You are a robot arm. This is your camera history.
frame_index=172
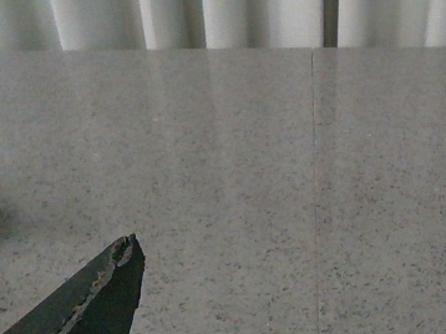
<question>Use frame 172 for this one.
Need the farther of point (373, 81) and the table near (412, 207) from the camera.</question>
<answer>point (373, 81)</answer>
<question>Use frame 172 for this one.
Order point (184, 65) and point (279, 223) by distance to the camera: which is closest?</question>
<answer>point (279, 223)</answer>
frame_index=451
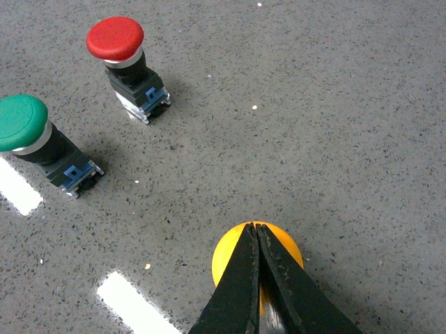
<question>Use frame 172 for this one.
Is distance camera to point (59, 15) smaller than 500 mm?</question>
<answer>no</answer>
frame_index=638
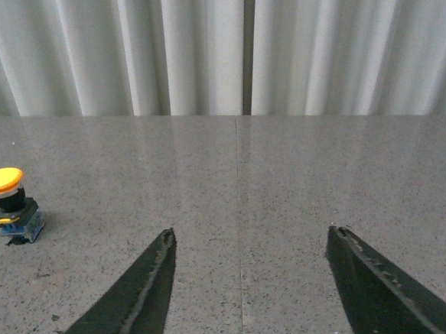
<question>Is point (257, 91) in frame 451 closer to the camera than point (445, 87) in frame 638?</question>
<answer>yes</answer>
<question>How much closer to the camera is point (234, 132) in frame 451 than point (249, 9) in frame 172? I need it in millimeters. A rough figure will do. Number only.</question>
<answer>421</answer>
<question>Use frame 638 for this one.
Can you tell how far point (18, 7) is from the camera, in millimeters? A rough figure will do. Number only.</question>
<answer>563</answer>
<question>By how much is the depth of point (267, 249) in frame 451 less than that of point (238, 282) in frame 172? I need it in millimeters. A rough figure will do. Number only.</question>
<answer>223</answer>
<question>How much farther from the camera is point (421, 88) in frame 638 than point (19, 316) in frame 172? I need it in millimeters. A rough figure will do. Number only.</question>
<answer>340</answer>
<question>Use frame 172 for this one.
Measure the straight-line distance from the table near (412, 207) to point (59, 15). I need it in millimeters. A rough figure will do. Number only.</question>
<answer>520</answer>
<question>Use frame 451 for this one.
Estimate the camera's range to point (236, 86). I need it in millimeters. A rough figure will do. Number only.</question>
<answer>259</answer>
